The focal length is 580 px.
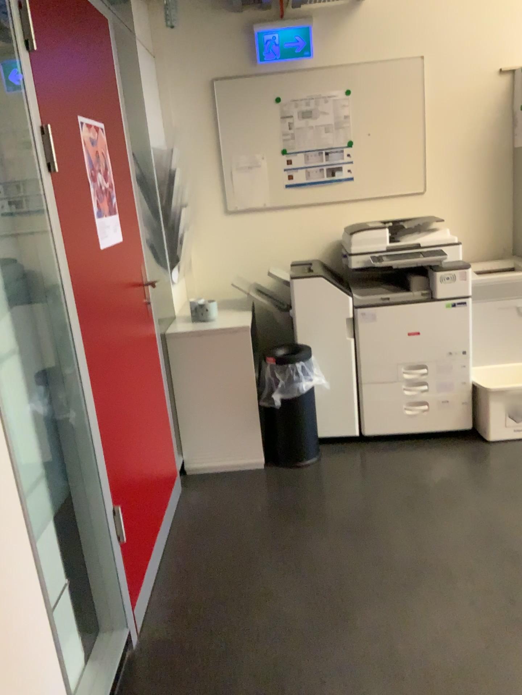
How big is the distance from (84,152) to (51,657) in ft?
4.84

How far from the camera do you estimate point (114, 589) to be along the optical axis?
1.86 metres

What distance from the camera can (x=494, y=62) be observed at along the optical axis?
3.31 metres

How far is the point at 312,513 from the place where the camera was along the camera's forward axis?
2561 millimetres

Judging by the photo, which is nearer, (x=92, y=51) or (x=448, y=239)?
(x=92, y=51)

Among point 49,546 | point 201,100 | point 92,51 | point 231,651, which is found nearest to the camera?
point 49,546

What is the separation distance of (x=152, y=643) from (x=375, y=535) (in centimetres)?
96

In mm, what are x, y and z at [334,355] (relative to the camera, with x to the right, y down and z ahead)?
(392, 83, 3062)

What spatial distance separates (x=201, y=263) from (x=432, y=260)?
1.39 m

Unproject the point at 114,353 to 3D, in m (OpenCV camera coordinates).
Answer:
(-0.52, 0.05, 2.06)

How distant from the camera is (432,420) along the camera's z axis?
312 centimetres

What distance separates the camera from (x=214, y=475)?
3.01 m

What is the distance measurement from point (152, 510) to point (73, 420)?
725 mm

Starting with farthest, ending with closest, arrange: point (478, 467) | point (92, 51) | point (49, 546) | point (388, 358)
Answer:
point (388, 358), point (478, 467), point (92, 51), point (49, 546)

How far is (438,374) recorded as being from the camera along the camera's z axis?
10.0 ft

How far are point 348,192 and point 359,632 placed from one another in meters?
2.45

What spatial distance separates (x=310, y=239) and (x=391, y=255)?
1.94ft

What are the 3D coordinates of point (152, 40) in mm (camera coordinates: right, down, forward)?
(-580, -1615, 3139)

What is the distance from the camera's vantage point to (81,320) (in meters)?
1.73

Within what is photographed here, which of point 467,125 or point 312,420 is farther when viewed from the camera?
point 467,125

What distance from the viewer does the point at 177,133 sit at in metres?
3.42

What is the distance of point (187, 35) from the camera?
3.32 m

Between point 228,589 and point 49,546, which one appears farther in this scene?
point 228,589
